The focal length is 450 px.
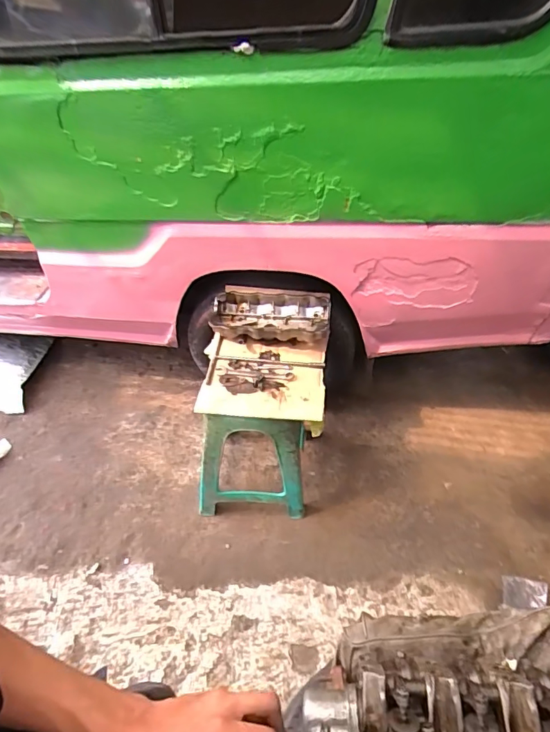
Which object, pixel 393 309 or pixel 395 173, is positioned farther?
pixel 393 309

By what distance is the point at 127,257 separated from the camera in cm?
121.5

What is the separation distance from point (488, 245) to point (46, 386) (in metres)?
1.593

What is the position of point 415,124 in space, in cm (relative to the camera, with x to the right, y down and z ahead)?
(28.3, -48.5, 90.4)

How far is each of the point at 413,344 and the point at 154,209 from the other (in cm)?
81.6

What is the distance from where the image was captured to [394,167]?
3.187ft

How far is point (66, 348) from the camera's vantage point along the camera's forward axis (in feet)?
5.984

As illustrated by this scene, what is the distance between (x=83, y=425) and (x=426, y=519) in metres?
1.194

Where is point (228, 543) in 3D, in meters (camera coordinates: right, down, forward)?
(-0.138, 0.524, 1.325)

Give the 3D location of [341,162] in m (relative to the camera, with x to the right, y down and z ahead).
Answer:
(0.144, -0.438, 0.970)

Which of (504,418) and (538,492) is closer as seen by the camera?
(538,492)

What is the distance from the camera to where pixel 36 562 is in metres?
1.292

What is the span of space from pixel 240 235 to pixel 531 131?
0.654m

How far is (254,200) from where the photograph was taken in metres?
1.053

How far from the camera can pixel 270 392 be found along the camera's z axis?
111.6 cm

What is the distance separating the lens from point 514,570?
1.276 meters

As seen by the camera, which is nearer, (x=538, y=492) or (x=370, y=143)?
(x=370, y=143)

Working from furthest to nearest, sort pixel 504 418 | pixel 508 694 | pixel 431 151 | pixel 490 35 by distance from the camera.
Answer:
1. pixel 504 418
2. pixel 431 151
3. pixel 490 35
4. pixel 508 694

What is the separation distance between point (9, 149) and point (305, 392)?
93.5 cm

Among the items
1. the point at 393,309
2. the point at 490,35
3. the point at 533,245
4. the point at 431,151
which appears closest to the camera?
the point at 490,35

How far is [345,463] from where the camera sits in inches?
59.72

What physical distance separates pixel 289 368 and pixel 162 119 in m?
0.639
